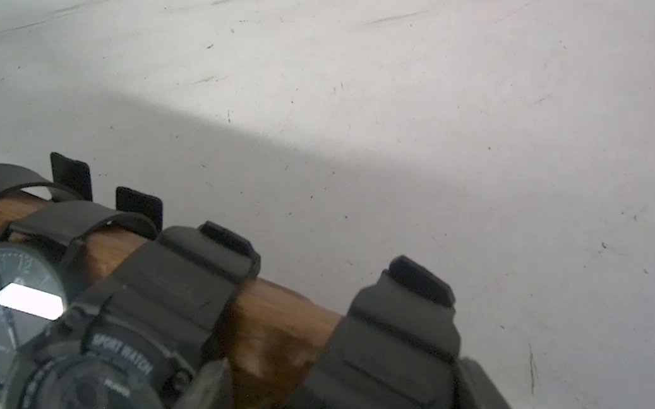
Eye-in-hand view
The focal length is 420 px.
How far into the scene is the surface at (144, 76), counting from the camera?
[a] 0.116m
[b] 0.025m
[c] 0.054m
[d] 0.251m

d

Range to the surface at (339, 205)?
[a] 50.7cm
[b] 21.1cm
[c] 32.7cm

b

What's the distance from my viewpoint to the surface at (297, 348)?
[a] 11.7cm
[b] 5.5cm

a

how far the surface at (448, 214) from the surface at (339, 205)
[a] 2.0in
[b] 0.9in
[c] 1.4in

a

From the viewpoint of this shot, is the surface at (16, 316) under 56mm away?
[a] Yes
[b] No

b

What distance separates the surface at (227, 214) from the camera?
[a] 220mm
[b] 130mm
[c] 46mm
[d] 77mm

a

